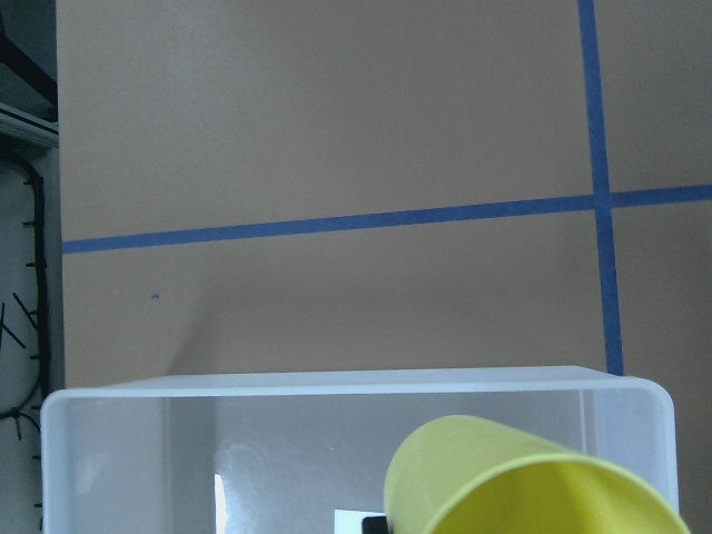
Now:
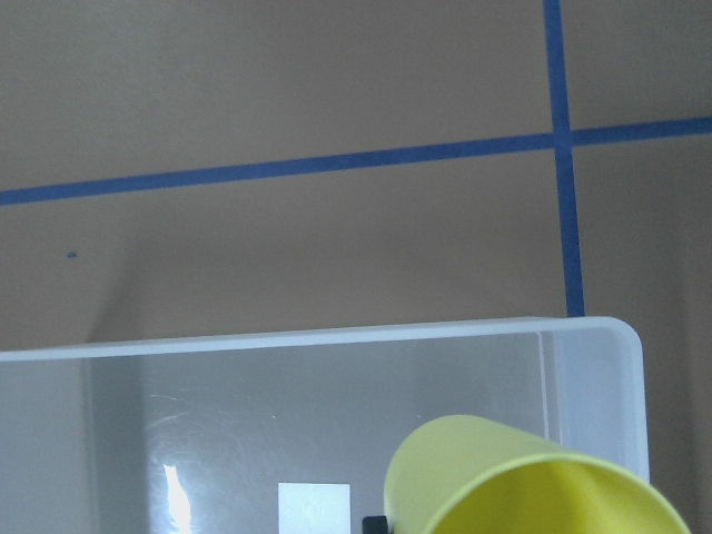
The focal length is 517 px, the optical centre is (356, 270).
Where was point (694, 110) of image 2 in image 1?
out of view
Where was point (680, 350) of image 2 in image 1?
out of view
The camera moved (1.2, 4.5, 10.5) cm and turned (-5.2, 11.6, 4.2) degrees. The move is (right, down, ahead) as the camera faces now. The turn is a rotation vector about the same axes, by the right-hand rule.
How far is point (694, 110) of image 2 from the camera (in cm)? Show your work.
In image 1: out of view, so can't triangulate
Depth ≈ 26.0 cm
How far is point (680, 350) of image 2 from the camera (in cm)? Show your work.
In image 1: out of view, so can't triangulate
Depth ≈ 26.6 cm
